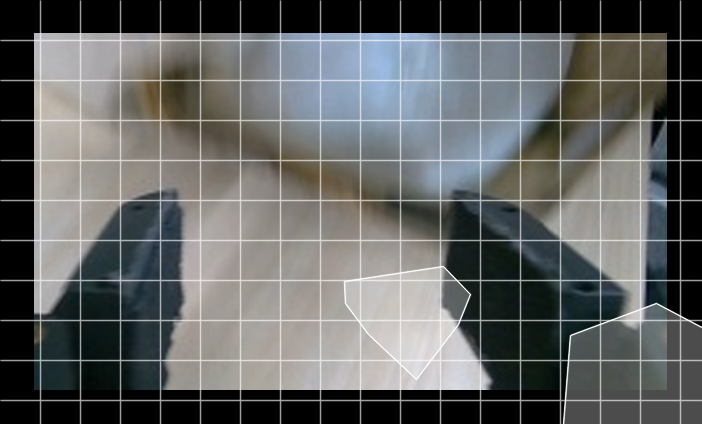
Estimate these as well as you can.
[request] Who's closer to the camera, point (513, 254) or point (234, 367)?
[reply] Point (513, 254).
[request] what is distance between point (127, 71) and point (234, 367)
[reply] 11.2 cm.
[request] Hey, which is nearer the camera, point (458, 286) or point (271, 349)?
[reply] Point (458, 286).
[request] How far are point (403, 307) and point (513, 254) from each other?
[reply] 14.5 cm.
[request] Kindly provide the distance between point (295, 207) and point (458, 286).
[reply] 14.1 cm.
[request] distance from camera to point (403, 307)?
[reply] 22.6 cm.
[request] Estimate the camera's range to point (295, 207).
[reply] 23.7 cm.
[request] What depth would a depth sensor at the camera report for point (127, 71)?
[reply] 19.6 cm.
